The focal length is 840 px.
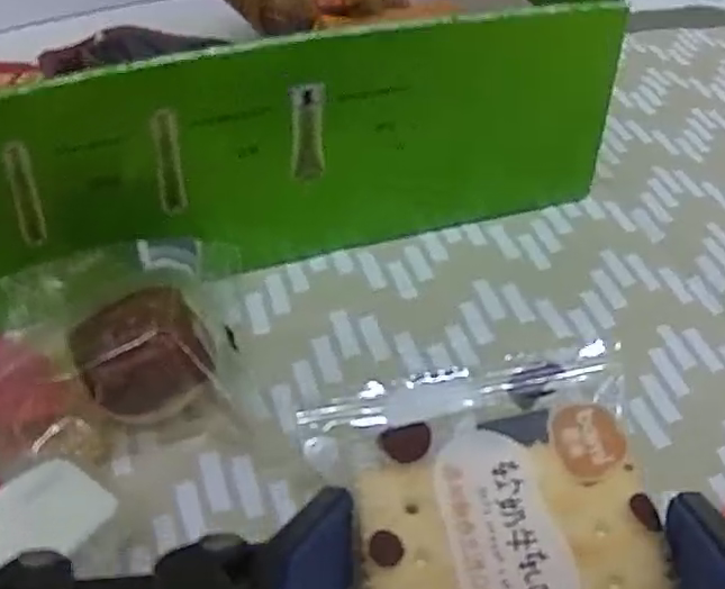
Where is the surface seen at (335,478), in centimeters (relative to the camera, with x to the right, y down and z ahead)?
(-0.6, 3.5, 15.9)

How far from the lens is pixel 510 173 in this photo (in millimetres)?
243

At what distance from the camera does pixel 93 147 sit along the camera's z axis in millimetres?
190

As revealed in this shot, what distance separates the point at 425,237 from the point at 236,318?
6.2 cm

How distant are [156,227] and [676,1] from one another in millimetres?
308

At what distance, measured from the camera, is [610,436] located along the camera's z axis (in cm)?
15.5

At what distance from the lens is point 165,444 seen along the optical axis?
190 mm

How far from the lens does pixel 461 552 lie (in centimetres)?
14.1

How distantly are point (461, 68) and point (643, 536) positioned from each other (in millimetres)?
127

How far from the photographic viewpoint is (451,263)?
23.8 centimetres

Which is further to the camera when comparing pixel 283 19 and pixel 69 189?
pixel 283 19

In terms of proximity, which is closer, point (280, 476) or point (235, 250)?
point (280, 476)

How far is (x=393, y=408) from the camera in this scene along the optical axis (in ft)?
0.548

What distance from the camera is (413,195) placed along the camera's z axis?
9.27 inches

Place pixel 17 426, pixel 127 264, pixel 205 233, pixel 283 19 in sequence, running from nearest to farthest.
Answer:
pixel 17 426 → pixel 127 264 → pixel 205 233 → pixel 283 19

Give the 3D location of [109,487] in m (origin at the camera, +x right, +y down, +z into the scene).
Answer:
(-0.059, 0.043, 0.181)

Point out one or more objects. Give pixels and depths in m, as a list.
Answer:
- green box [235, 163]: 0.208 m

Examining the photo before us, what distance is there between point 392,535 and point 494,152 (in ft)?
0.416
